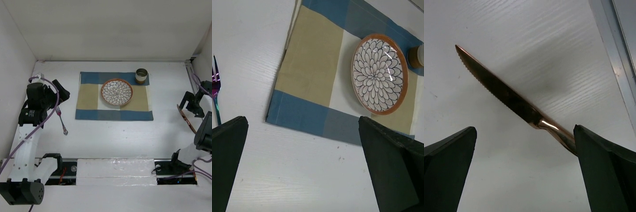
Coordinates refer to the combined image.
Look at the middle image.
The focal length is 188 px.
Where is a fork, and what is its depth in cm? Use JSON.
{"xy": [212, 84], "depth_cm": 31.5}
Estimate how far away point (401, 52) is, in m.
0.503
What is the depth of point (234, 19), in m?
0.337
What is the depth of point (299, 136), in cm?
39.3
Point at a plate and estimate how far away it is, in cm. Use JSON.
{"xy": [379, 73], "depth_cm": 50.0}
